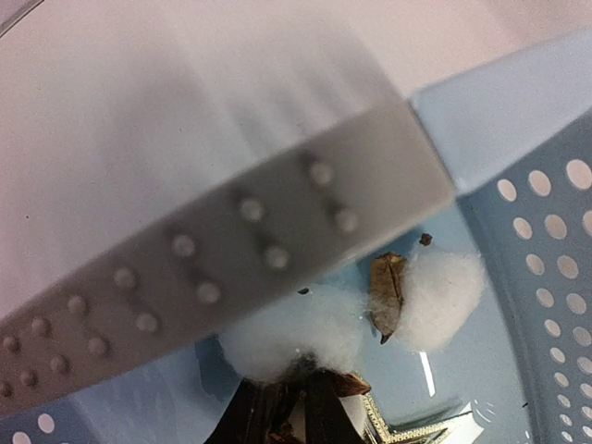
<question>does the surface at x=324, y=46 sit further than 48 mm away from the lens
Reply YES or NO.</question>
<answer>YES.</answer>
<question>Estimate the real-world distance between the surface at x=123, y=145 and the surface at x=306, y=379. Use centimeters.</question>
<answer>10.9 cm.</answer>
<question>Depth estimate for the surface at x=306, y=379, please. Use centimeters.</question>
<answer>8.5 cm.</answer>
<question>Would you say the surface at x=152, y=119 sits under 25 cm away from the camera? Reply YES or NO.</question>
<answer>YES.</answer>
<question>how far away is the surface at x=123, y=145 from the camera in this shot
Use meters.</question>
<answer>0.113 m.</answer>
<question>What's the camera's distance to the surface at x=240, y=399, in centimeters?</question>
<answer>7.2 cm.</answer>
